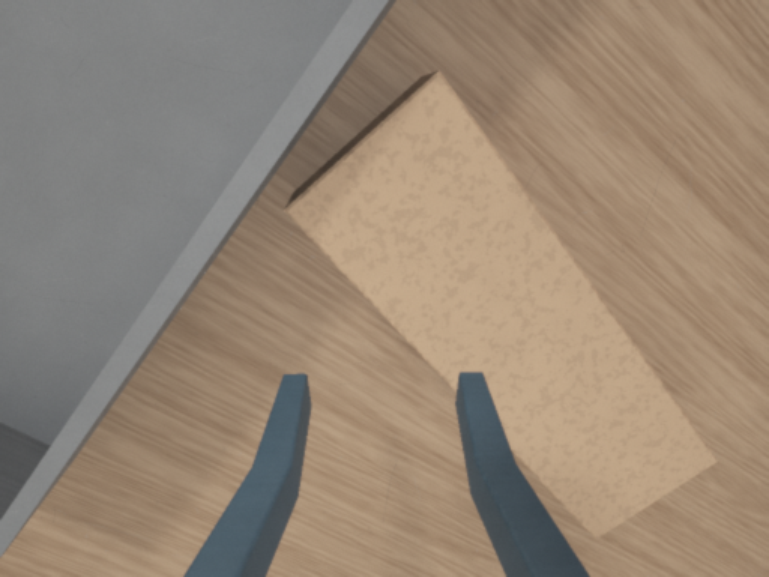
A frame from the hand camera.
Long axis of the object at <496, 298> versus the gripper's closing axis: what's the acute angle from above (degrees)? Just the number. 50
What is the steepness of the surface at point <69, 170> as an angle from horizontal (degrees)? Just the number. 0
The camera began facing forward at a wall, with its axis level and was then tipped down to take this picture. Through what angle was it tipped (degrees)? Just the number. 68
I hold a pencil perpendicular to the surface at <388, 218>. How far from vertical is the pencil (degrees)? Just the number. 0
